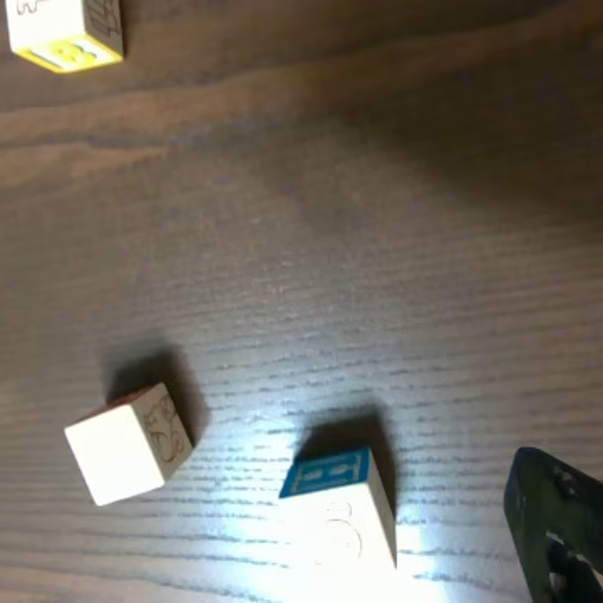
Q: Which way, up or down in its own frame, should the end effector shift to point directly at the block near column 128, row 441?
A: down
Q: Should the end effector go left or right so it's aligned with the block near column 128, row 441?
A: left
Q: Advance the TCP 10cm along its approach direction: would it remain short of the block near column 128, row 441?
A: no
